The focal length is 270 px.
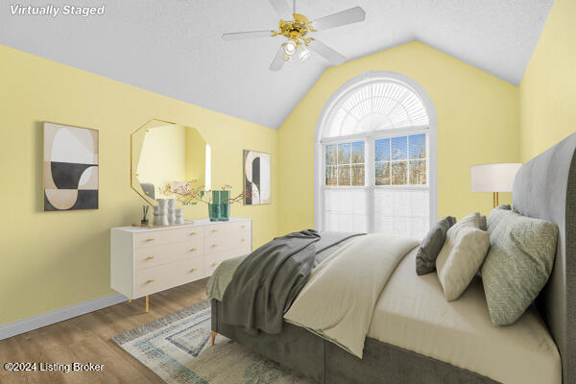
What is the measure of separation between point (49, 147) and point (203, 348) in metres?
2.18

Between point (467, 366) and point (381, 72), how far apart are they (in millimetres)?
3780

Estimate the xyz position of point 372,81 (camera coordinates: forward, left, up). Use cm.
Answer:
(405, -128, 167)

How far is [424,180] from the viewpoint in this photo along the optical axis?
3762mm

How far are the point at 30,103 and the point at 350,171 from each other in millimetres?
3865

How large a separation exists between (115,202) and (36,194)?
2.04 ft

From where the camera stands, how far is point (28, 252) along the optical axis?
2.30 meters

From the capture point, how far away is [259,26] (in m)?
3.04

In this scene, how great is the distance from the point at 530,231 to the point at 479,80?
2.95 m

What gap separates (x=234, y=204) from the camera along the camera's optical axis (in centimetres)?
421

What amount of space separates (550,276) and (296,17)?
212 centimetres

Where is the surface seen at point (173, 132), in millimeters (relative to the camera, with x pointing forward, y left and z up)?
(3359, 1428, 735)

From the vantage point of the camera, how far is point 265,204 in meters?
4.75

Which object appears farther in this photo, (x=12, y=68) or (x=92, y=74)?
(x=92, y=74)

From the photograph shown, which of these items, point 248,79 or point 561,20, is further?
point 248,79

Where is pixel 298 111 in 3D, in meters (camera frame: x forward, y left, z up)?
(4.76, -0.18, 1.41)

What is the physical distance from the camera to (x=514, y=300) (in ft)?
3.48

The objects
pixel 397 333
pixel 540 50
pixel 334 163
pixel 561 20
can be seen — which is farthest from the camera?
pixel 334 163

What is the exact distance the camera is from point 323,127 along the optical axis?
456 centimetres

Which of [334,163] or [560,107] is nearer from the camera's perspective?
[560,107]

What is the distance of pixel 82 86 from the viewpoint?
8.50 ft

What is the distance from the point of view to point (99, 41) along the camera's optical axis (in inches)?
97.5

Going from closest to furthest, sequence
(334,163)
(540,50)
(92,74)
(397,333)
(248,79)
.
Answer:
1. (397,333)
2. (540,50)
3. (92,74)
4. (248,79)
5. (334,163)
